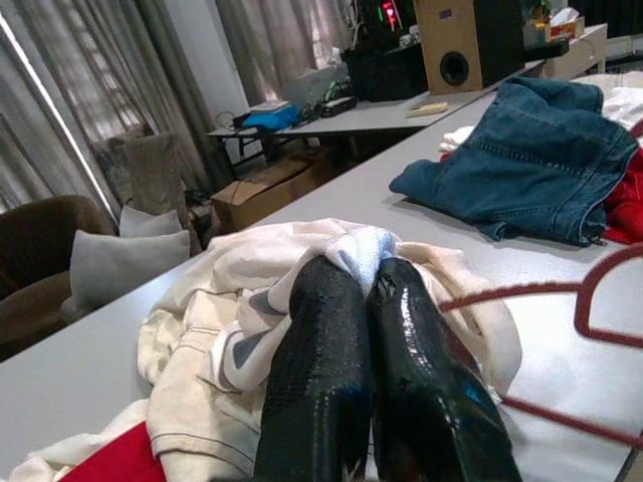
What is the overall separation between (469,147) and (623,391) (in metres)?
0.402

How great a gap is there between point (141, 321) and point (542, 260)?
1.843 feet

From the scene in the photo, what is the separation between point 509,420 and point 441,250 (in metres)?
0.148

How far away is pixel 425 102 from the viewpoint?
1347mm

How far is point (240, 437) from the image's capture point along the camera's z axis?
26.3cm

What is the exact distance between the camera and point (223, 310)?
44.1 centimetres

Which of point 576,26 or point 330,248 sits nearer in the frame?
point 330,248

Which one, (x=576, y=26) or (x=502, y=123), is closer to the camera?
(x=502, y=123)

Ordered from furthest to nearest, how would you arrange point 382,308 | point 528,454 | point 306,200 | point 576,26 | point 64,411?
point 576,26, point 306,200, point 64,411, point 528,454, point 382,308

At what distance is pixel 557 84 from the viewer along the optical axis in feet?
2.018

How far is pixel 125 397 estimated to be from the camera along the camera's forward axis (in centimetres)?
47.5

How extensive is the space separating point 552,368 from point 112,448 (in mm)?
369

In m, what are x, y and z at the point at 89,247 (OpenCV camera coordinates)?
(-0.713, 0.013, 1.228)

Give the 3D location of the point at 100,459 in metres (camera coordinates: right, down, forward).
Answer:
(-0.172, 0.167, 0.312)

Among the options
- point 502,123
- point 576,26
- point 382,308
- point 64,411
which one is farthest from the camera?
point 576,26

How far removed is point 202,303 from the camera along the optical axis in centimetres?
46.3

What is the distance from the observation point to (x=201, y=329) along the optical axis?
39.0 cm

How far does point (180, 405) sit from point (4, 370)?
51.5 cm

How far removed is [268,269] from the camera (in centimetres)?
42.0

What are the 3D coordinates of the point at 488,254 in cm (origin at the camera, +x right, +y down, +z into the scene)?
(21.1, 1.5, 52.2)

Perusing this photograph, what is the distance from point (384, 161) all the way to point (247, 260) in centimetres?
59.4

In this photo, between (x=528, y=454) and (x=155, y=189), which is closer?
(x=528, y=454)

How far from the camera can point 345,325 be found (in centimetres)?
6.8
